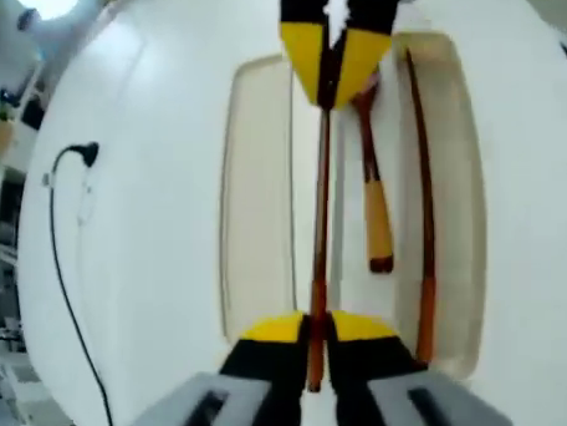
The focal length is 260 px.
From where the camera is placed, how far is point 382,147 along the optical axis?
0.159 m

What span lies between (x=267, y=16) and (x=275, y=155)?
18.1 centimetres

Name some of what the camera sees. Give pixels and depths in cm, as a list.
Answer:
- cutlery case [256,201]: 18.4 cm

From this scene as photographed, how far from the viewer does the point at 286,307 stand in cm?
16.2

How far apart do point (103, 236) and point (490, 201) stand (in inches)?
14.39

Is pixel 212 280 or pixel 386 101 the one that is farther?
pixel 212 280

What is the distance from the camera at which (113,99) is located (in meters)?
0.312

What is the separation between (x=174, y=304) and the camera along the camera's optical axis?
19.6 centimetres

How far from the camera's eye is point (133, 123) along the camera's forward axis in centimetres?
26.8

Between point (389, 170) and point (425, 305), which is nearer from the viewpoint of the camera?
point (425, 305)

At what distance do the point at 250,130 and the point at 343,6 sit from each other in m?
0.166

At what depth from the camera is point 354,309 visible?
0.147m

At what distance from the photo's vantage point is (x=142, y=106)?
269 mm

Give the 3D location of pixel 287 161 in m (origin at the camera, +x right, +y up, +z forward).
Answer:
(0.003, 0.036, 0.181)

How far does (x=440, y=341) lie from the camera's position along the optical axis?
0.122 meters

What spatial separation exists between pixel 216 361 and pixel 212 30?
352 mm

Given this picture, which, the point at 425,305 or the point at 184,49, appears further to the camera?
the point at 184,49

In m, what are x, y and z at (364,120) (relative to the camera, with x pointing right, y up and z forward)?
(0.054, 0.063, 0.162)
